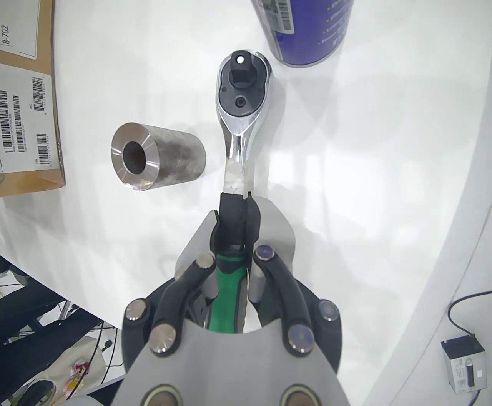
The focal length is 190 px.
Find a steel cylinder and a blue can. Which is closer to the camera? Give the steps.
Steel cylinder: at (158, 156), depth ≈ 10.3 cm
Blue can: at (307, 26), depth ≈ 7.2 cm
Compare the depths: 7.2 < 10.3
Closer to the camera: blue can
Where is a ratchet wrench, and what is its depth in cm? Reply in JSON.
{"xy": [240, 115], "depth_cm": 9.9}
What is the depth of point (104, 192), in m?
0.197
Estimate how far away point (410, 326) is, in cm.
12.1
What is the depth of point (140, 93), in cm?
15.2
